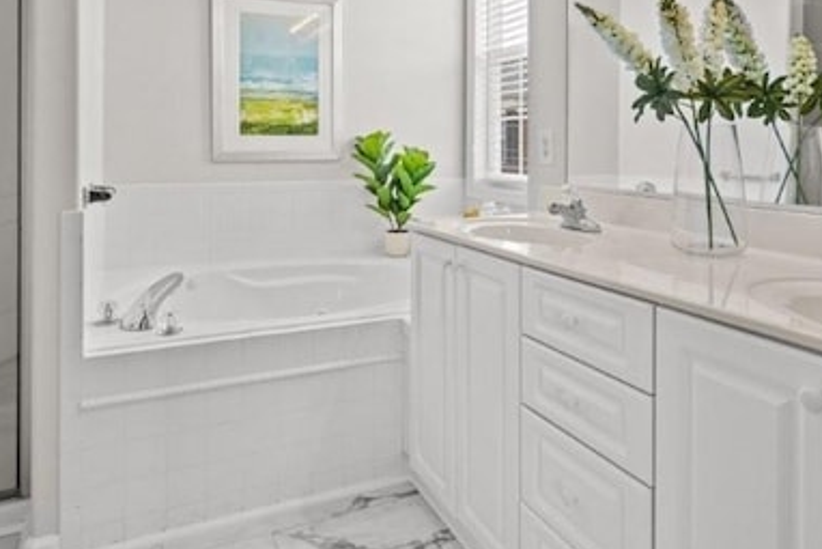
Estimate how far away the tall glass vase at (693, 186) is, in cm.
143.3
